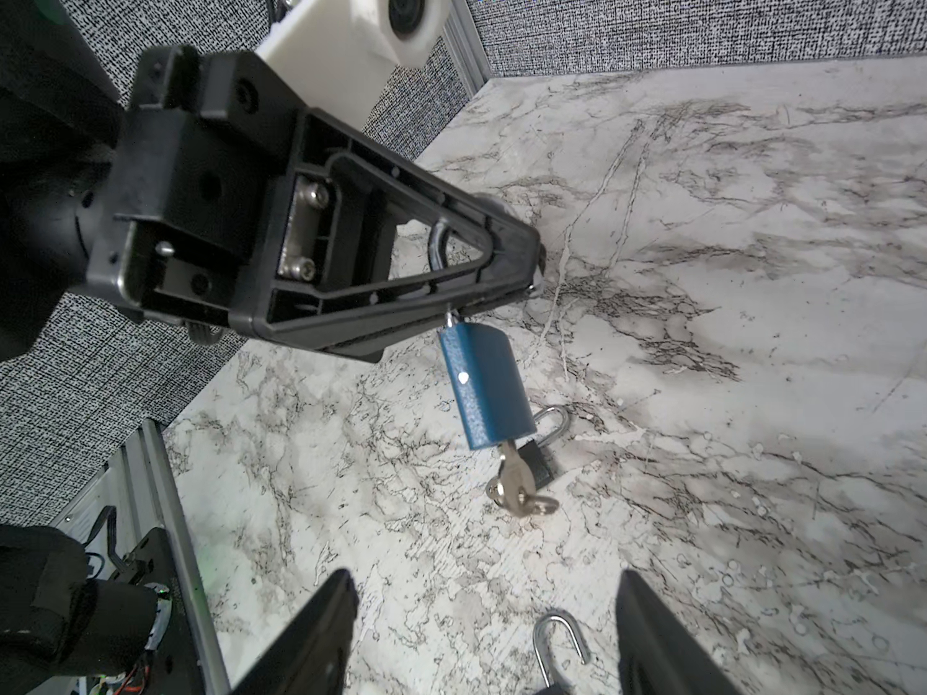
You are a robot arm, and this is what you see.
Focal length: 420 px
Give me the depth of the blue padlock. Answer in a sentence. The blue padlock sits 12.1 centimetres from the camera.
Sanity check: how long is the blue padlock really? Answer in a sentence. Taking its longest dimension, the blue padlock measures about 3.4 centimetres.
